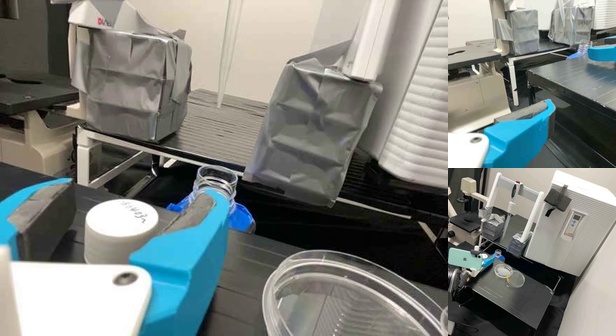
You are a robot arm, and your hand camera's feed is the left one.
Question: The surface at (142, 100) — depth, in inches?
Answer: 13.1

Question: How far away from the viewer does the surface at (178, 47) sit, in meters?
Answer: 0.345

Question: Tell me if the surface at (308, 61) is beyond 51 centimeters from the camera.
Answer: No

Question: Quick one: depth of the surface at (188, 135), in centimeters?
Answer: 40.9

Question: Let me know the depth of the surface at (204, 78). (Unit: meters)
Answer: 0.802

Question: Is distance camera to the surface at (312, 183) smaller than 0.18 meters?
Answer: No

